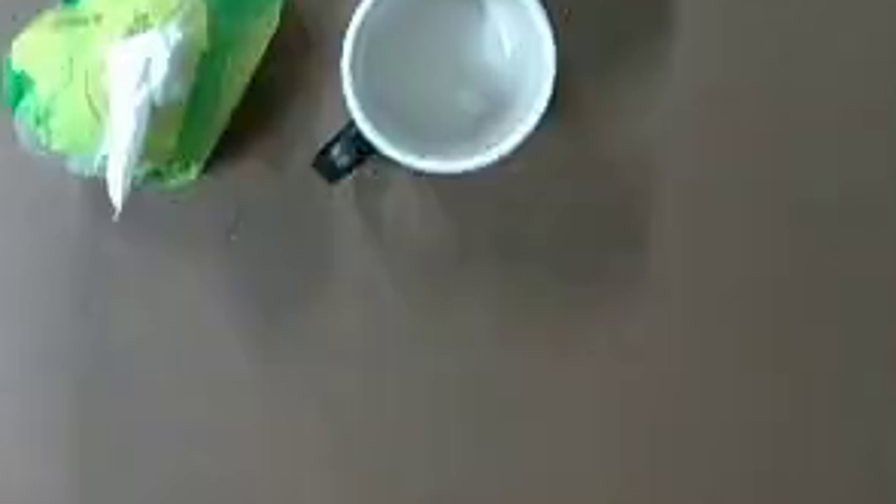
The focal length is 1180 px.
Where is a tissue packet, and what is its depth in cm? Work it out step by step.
Pixel: (126, 80)
Opposite edges: (55, 3), (236, 102)
Apparent span = √((236 − 55)² + (102 − 3)²) = 206 px
Real span ≈ 9.8 cm
Distance = focal length × real span / apparent span = 1180 × 9.8 / 206 = 56.1 cm
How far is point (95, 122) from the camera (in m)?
0.55
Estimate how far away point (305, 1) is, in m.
0.60
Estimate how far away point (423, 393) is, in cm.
63.5
